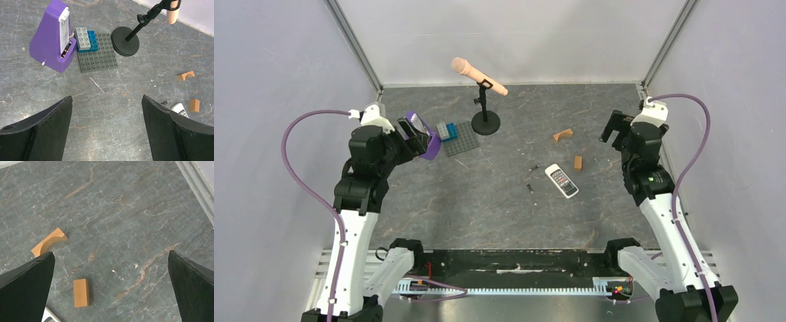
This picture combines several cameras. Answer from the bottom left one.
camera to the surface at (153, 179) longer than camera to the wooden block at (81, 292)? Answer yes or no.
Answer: yes
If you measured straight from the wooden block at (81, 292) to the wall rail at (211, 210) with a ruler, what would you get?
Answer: 328 mm
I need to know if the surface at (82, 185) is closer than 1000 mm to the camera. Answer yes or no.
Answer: yes
